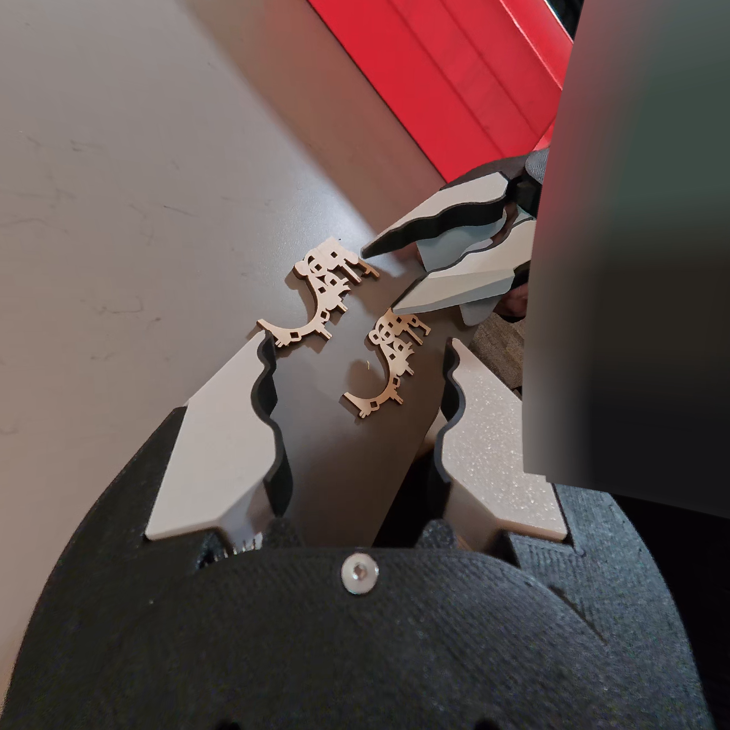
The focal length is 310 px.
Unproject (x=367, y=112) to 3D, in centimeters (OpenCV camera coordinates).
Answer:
(0.3, -22.2, 26.9)

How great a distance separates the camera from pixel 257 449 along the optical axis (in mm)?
76

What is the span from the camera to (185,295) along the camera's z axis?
14.0cm

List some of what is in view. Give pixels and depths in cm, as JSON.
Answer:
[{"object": "grey table", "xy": [118, 178], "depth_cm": 14.1}, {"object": "red bin", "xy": [454, 87], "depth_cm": 24.7}]

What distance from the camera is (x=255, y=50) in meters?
0.218

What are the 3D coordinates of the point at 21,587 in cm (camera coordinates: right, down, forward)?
(-10.0, 6.5, 8.9)

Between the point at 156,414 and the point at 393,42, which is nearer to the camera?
the point at 156,414

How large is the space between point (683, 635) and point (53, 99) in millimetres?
263

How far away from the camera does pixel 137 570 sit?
0.054 m

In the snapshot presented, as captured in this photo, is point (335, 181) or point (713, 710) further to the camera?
point (335, 181)

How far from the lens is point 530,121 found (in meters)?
0.231

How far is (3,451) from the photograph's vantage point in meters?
0.096

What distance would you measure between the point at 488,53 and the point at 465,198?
0.425 ft

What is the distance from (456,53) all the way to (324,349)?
0.837 feet

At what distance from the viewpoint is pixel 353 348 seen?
179mm

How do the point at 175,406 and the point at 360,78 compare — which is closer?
the point at 175,406

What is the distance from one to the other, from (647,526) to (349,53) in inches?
16.54

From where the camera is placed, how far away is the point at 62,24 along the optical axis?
15.1 centimetres
